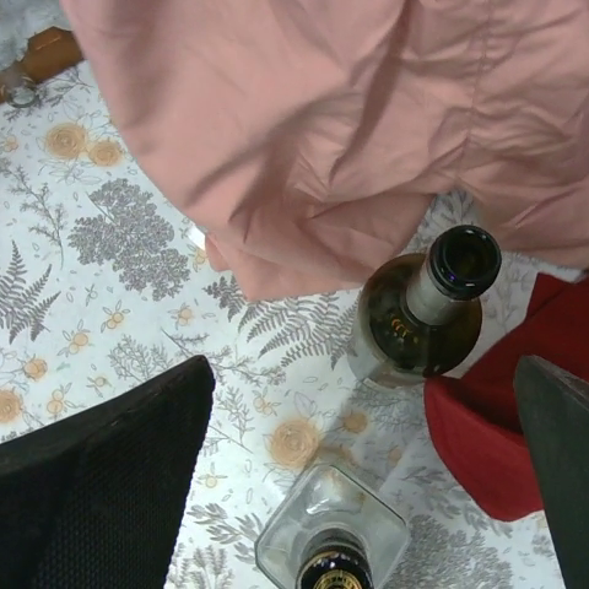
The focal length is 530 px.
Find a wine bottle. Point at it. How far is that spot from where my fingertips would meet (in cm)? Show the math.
Where the fingertips would meet: at (365, 366), depth ≈ 14.9 cm
Wine bottle: at (419, 309), depth ≈ 25.6 cm
Ahead = object depth − fingertip depth = 25.6 − 14.9 = 10.7 cm
Right of the fingertips ≈ 2.5 cm
Down from the fingertips ≈ -1.4 cm
Distance = √(ahead² + right² + down²) = √(10.7² + 2.5² + (-1.4)²) = 11.1 cm
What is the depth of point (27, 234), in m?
0.491
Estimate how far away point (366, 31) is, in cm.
23.4
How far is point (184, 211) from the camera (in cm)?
32.3
